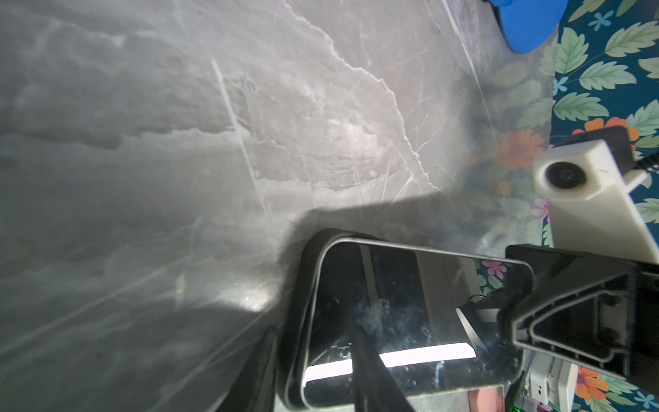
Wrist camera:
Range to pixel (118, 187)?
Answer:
Roughly 6.5 cm
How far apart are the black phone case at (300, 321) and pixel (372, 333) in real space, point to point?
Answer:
Roughly 3.8 cm
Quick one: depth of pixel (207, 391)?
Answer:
Roughly 8.5 cm
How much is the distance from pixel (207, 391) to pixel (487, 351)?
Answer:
Roughly 16.0 cm
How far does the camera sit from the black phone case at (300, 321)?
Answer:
Roughly 9.5 cm
